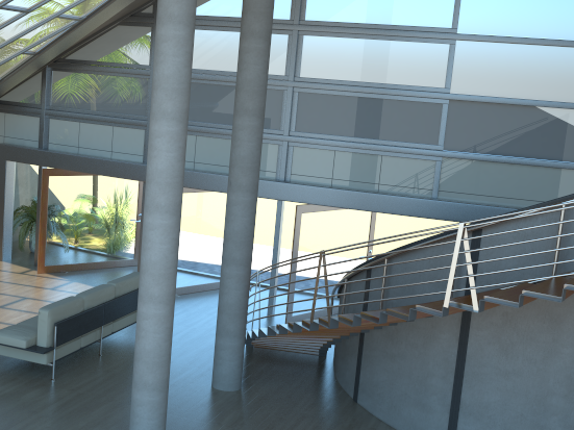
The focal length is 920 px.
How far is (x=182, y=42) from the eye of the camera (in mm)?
8844

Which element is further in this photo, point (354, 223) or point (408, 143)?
point (354, 223)

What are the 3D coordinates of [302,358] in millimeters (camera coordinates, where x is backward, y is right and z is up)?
(-13331, 218, -2065)

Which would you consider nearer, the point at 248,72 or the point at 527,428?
the point at 527,428

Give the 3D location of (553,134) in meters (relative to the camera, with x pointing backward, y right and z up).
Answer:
(-14.26, 3.96, 1.20)

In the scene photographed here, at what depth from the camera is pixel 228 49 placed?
50.4 ft

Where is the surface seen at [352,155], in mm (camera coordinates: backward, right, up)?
(-14926, 1035, 947)

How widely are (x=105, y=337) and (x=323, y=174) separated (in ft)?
14.5

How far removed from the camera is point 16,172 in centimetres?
1933

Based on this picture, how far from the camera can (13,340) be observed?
11123 mm

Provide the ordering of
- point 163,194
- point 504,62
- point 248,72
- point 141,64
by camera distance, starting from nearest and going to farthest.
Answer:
1. point 163,194
2. point 248,72
3. point 504,62
4. point 141,64

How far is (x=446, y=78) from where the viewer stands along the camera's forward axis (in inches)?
567

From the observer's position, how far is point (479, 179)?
47.6ft

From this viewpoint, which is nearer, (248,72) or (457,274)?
(457,274)

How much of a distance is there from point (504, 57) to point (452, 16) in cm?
100

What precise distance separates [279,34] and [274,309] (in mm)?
4565

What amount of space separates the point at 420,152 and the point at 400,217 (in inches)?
559

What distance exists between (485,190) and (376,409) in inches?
184

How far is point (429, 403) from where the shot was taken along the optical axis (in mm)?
10510

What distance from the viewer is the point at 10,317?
1388 centimetres

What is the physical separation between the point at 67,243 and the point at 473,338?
9.41 metres

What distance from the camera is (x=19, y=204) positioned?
1960 centimetres

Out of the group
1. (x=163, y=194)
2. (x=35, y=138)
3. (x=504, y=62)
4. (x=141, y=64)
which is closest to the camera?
(x=163, y=194)
